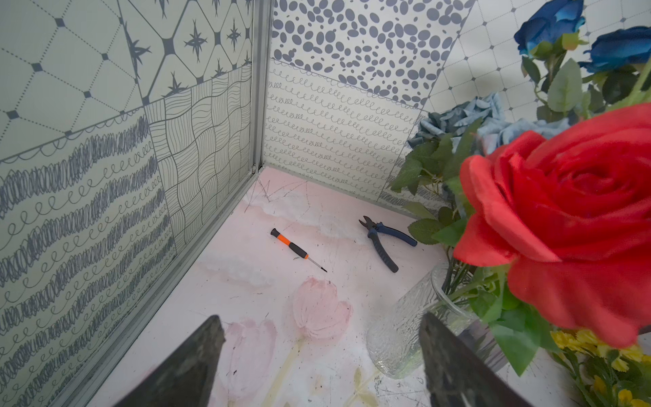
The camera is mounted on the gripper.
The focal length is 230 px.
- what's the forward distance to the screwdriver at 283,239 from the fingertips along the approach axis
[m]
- 0.338 m
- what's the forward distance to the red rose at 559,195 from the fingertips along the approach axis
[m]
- 0.019 m
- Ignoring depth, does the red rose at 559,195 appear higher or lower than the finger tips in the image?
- higher
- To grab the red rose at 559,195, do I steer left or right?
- right
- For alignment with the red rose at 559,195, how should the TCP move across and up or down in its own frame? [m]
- right: 0.095 m, then up: 0.048 m
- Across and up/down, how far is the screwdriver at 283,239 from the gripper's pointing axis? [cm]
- left: 8.0 cm, then down: 20.8 cm
